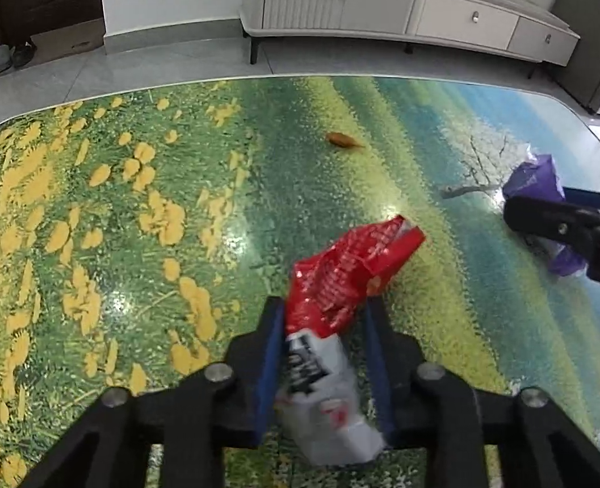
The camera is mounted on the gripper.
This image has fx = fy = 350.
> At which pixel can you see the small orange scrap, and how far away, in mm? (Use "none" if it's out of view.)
(344, 141), 193 mm
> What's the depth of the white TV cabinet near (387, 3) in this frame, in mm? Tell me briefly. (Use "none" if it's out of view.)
About 1043 mm from the camera.
